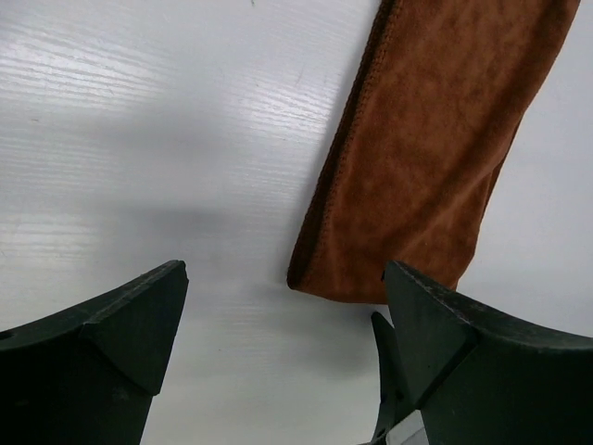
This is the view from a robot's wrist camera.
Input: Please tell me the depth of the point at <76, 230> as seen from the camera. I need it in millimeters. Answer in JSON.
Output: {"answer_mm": 201}
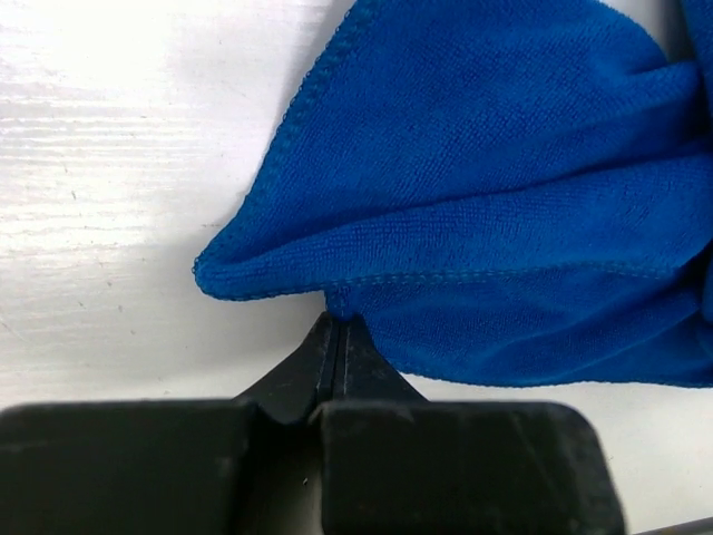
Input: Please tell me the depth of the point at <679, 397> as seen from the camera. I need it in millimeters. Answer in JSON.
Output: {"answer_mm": 223}
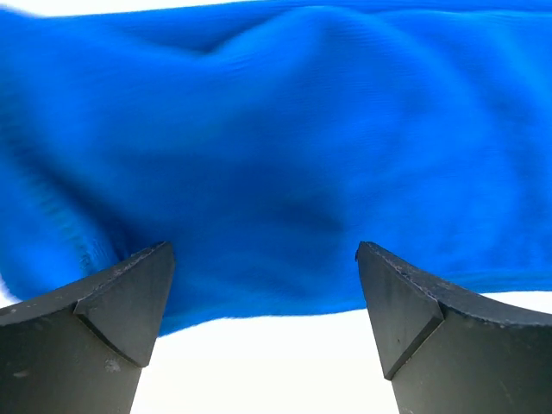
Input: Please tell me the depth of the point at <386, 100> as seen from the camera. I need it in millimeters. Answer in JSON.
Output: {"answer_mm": 151}
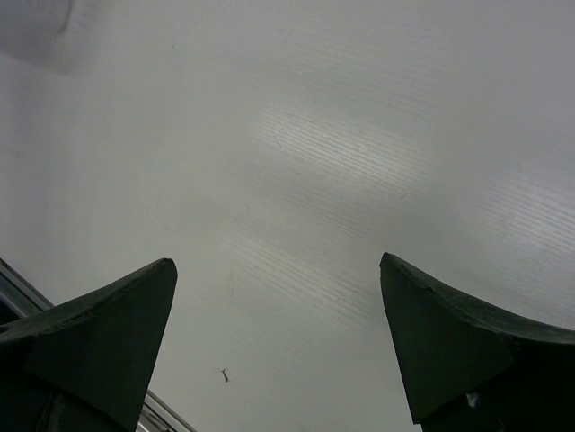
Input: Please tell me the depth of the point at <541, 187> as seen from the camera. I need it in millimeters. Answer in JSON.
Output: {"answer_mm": 220}
